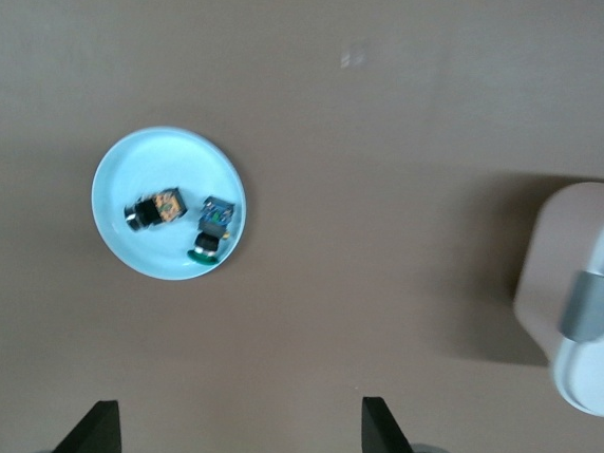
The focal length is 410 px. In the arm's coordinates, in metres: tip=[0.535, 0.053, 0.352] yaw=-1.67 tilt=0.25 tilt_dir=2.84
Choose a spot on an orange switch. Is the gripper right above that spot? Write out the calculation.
Orange switch: pixel (158, 208)
Going straight down, the gripper lands at: (275, 206)
Error right in the picture ≈ -0.135 m
Error up in the picture ≈ 0.006 m
Picture right, in the arm's axes = (cos(yaw), sin(yaw)) = (cos(-1.67), sin(-1.67)) = (-0.099, -0.995)
Picture up, in the arm's axes = (-sin(yaw), cos(yaw)) = (0.995, -0.099)
Move = error right × picture right + error up × picture up = -0.135 × (-0.099, -0.995) + 0.006 × (0.995, -0.099) = (0.019, 0.134) m
Goal = tip + move = (0.535, 0.053) + (0.019, 0.134) = (0.554, 0.187) m
Distance to move = √(0.019² + 0.134²) = 0.135 m
Lined up (within 0.02 m)? 0.135 ≥ 0.02, so no
